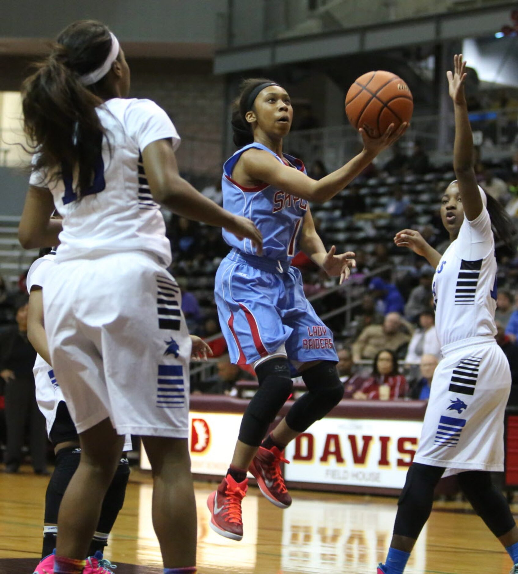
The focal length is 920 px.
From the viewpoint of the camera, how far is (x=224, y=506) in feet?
13.3

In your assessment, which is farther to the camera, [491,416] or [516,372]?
[516,372]

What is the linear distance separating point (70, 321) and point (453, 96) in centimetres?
201

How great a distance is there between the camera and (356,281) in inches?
552

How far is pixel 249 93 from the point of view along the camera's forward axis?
441cm

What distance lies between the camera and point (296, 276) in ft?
14.4

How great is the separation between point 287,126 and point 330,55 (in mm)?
14218

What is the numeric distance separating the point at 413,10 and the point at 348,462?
1092 centimetres

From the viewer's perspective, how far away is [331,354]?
14.2 ft

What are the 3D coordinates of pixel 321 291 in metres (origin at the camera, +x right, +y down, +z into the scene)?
(0.94, 0.07, 13.93)

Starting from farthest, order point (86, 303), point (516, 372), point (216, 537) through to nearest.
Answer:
point (516, 372) → point (216, 537) → point (86, 303)

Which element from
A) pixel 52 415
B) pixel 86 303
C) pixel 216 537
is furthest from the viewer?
pixel 216 537

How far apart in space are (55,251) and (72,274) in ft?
3.64

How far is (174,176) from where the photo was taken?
2.76m

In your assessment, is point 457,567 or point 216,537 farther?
point 216,537

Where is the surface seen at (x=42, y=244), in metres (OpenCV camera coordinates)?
(-0.77, -0.15, 3.25)

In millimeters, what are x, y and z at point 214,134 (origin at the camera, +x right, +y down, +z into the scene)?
(-1073, -3656, 22109)

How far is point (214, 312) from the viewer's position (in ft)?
48.0

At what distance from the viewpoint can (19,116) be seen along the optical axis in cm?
335

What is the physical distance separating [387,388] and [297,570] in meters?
4.81

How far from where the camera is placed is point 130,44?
2100cm

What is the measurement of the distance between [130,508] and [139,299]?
16.1 ft
